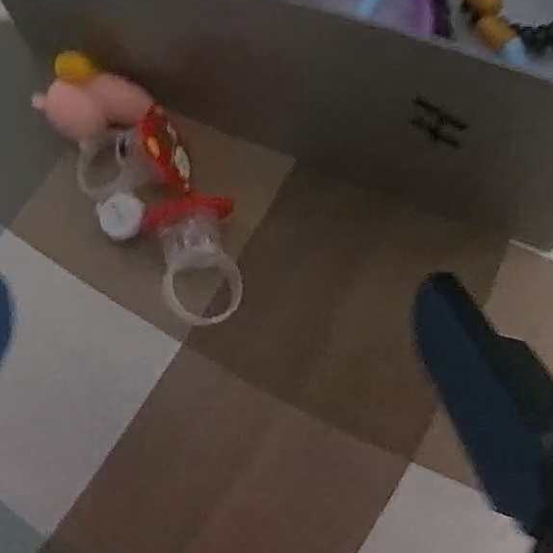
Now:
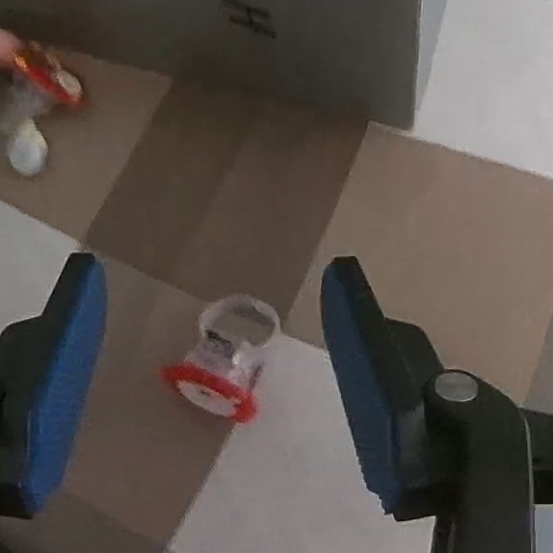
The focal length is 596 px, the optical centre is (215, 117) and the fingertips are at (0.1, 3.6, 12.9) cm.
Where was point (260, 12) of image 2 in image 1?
[455, 122]
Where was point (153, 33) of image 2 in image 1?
[294, 111]
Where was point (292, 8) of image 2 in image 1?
[493, 124]
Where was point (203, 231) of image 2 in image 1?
[332, 346]
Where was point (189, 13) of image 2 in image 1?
[355, 103]
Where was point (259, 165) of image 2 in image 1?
[396, 276]
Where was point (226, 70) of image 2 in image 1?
[362, 164]
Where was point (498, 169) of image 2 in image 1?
out of view
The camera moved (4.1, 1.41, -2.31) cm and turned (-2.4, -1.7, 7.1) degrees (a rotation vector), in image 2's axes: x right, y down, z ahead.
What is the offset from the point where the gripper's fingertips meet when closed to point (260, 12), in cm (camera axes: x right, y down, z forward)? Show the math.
Match in image 1: (455, 122)
Lens distortion: large, but it has little effect on this depth
With the camera's turn undone = (455, 122) rotated by (2.4, 1.7, -7.1) degrees = (473, 66)
Disparity in x = 473 - 260 = 213 px
Pixels from centre = 473 - 215 = 258 px
Depth = (focal length * move right - pixels from centre * move ahead) / disparity = (596 * 4.1 - 258 * (-2.31)) / 213 = (2443.6 - (-595.98)) / 213 = 3039.58 / 213 = 14.3 cm
Right of the camera = (x - centre x) * depth / focal length = (260 - 215) * 14.3 / 596 = 1.1 cm
Down from the camera = (y - centre y) * depth / focal length = (12 - 117) * 14.3 / 596 = -2.5 cm
From the fingertips = (right, down, depth) - fingertips = (1.1, -2.5, 14.3) - (0.1, 3.6, 12.9) = (1.0, -6.1, 1.4) cm
Between the fingers? no
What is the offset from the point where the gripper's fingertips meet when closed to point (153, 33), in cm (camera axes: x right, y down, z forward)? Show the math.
Match in image 1: (294, 111)
Lens distortion: small
With the camera's turn undone = (294, 111) rotated by (2.4, 1.7, -7.1) degrees = (309, 75)
Disparity in x = 309 - 153 = 156 px
Pixels from centre = 309 - 215 = 94 px
Depth = (focal length * move right - pixels from centre * move ahead) / disparity = (596 * 4.1 - 94 * (-2.31)) / 156 = (2443.6 - (-217.14)) / 156 = 2660.74 / 156 = 17.1 cm
Right of the camera = (x - centre x) * depth / focal length = (153 - 215) * 17.1 / 596 = -1.8 cm
Down from the camera = (y - centre y) * depth / focal length = (33 - 117) * 17.1 / 596 = -2.4 cm
From the fingertips = (right, down, depth) - fingertips = (-1.8, -2.4, 17.1) - (0.1, 3.6, 12.9) = (-1.9, -6.0, 4.2) cm
Between the fingers? no
